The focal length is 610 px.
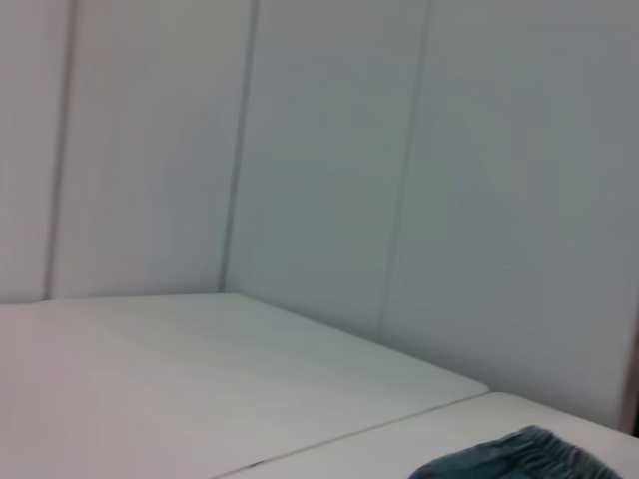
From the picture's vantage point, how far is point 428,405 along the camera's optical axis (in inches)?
30.62

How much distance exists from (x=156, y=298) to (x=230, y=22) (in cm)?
54.2

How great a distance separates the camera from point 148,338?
0.884 meters

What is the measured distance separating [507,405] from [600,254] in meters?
0.248

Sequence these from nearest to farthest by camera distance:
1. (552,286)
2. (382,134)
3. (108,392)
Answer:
(108,392)
(552,286)
(382,134)

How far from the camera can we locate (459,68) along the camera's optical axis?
0.988 metres

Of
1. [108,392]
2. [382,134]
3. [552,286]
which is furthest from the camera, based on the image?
[382,134]

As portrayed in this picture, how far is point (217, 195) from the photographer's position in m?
1.217

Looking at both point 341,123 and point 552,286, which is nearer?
point 552,286

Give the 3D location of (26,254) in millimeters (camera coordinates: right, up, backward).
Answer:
(-448, -20, -963)

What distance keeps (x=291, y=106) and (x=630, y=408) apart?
775 mm

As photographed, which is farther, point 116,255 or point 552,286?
point 116,255

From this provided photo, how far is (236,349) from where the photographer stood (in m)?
0.893

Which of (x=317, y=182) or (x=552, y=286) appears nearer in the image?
(x=552, y=286)

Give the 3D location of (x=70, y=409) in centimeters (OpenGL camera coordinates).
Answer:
(-23.8, -16.5, -60.5)

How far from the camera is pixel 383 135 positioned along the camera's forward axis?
1073mm

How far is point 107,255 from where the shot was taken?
1067 mm

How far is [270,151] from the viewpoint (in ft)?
4.033

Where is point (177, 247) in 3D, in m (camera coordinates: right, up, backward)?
(-0.261, -0.011, -1.173)

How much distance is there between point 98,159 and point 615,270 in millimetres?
811

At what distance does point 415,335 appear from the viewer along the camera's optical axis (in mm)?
1034

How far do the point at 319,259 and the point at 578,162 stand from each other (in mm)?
484

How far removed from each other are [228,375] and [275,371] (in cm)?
7.1
